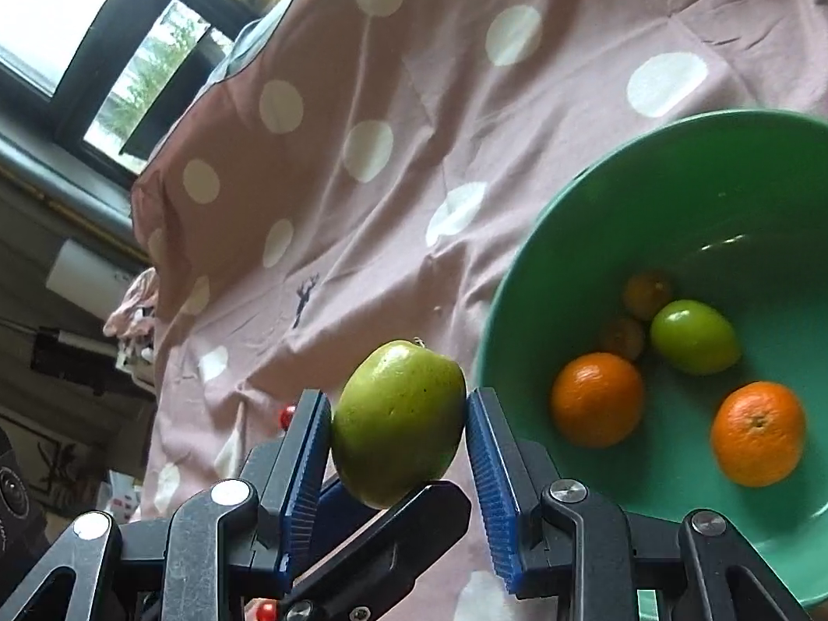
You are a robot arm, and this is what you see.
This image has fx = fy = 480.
How wide should I open the fingers to get around the green fruit seen at (396, 431) (mm)? Reply in plain English.
Answer:
About 32 mm across.
Depth reading at the big orange seen at (599, 389) (mm)? Reply in plain English.
Answer:
About 198 mm.
Tell me how far into the scene the green bowl sits, measured from the camera. (in mm) Reply in plain English.
Answer:
About 176 mm from the camera.
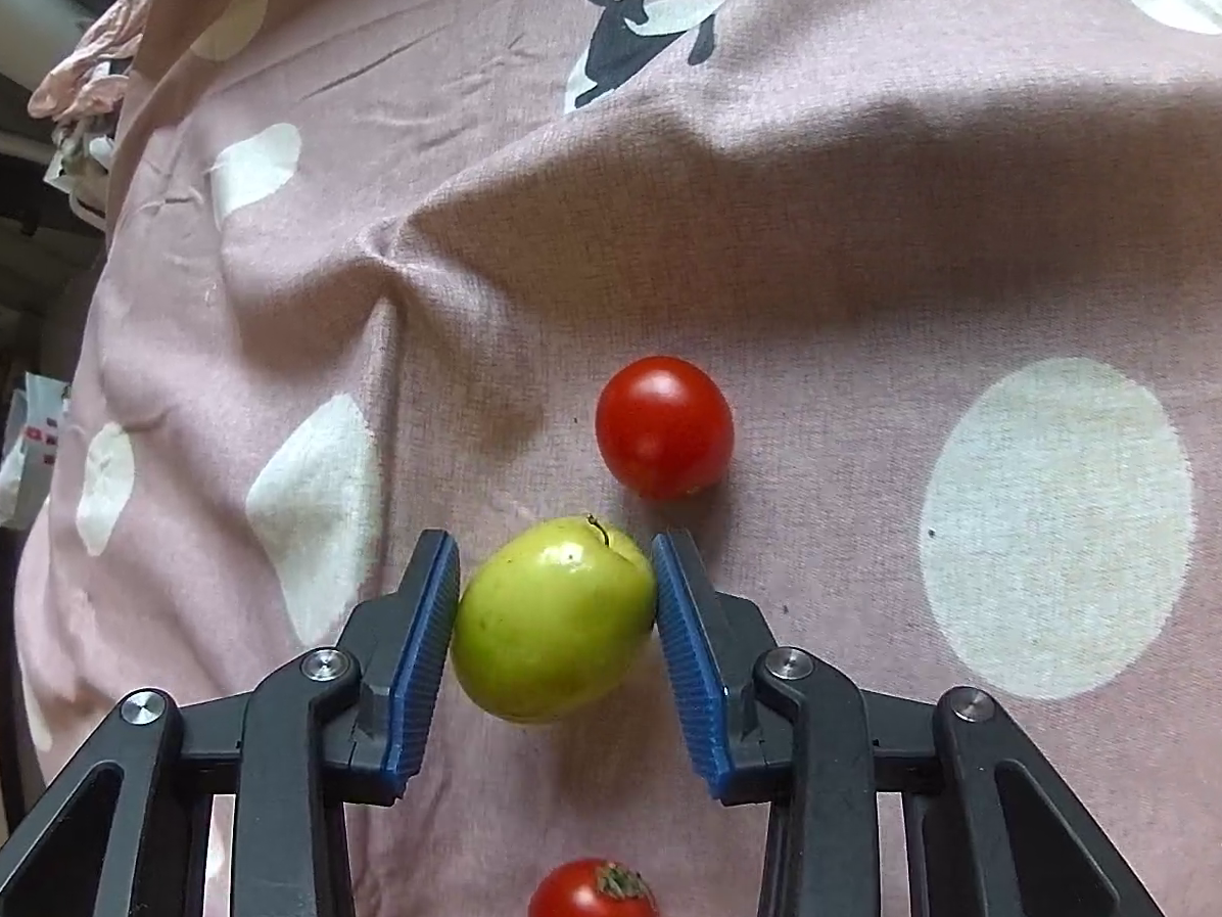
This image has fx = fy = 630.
How wide should I open the fingers to get around the smooth round tomato seen at (664, 427) (mm)? Reply in plain English.
Answer:
About 27 mm across.
Depth reading at the green fruit (mm)? Reply in plain English.
Answer:
About 102 mm.
Tell me how far into the scene the smooth round tomato seen at (664, 427) sits, measured from the camera. (in mm) Reply in plain English.
Answer:
About 122 mm from the camera.
